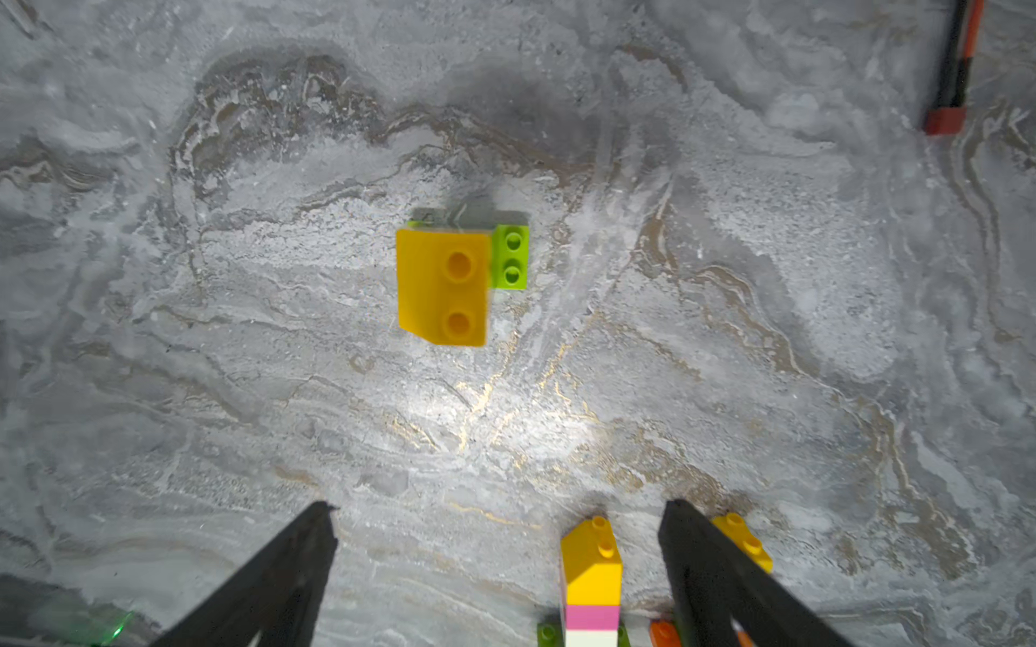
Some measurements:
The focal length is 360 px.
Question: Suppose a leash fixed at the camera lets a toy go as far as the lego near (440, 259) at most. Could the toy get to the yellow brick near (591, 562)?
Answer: No.

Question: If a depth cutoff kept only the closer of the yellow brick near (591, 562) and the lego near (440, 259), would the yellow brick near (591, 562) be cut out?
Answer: Yes.

